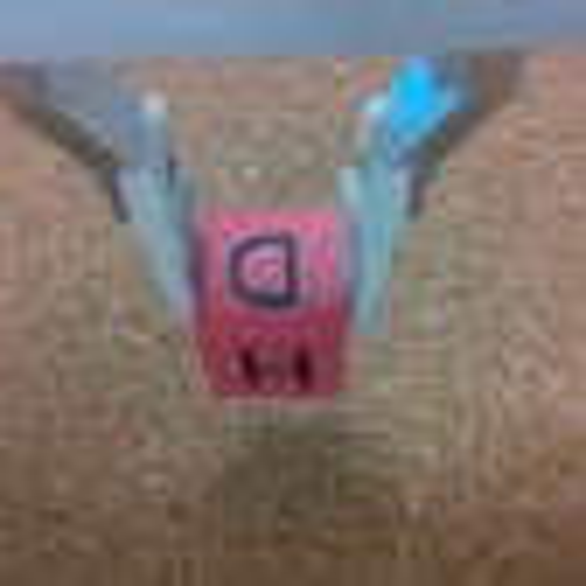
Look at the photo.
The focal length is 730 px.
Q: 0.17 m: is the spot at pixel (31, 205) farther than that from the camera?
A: Yes
